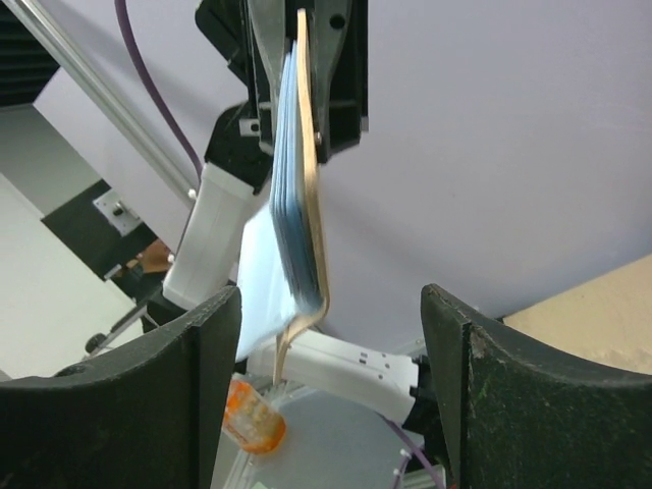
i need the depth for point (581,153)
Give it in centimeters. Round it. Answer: 57 centimeters
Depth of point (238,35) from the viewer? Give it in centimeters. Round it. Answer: 30 centimeters
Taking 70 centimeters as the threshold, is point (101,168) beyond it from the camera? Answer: yes
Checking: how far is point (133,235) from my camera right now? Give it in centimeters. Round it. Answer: 113 centimeters
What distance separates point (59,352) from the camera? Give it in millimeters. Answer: 2392 millimeters
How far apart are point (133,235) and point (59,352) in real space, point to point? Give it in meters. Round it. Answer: 1.79 meters
